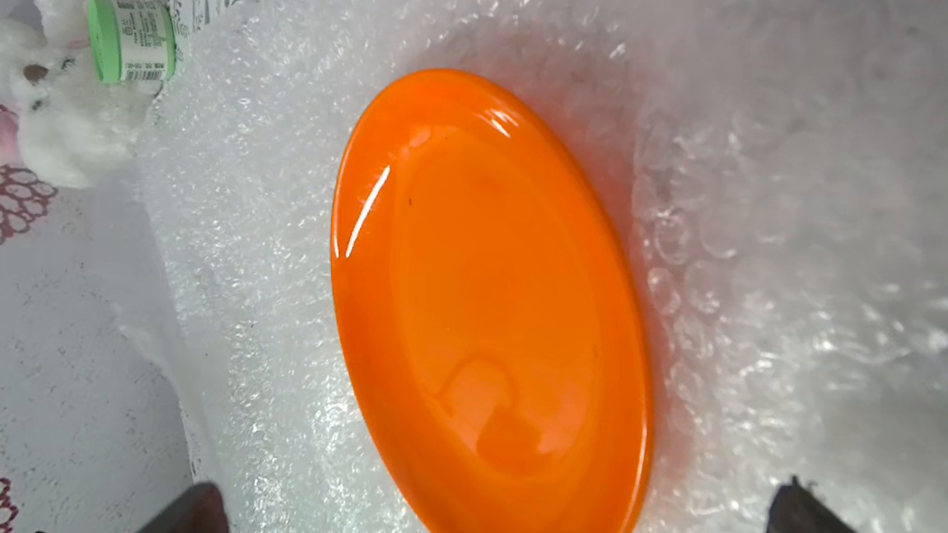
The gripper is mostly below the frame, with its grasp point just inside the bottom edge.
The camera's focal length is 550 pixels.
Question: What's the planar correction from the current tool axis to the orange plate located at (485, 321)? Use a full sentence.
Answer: The sideways and vertical offset from the gripper's axis to the orange plate located at (485, 321) is 5mm to the left and 27mm down.

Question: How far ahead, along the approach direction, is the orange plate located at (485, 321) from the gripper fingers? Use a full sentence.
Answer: Only counting the approach direction, the orange plate located at (485, 321) is forward of the fingertip plane by 88mm.

